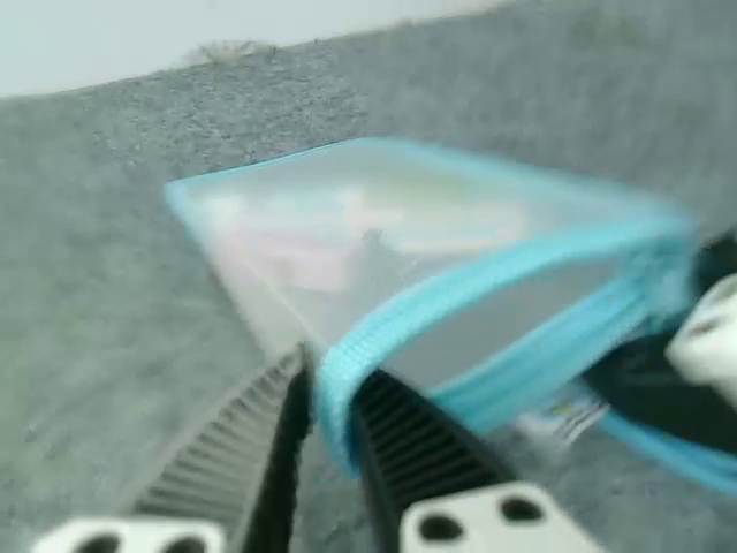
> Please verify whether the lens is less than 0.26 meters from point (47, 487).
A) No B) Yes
B) Yes
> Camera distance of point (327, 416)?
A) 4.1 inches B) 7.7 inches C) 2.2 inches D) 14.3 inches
A) 4.1 inches
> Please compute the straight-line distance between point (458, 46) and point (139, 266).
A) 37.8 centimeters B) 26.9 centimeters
B) 26.9 centimeters
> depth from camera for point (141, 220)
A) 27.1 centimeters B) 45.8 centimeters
A) 27.1 centimeters
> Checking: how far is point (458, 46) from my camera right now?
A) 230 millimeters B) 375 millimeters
B) 375 millimeters
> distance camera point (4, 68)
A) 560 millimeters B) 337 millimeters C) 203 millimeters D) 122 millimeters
B) 337 millimeters
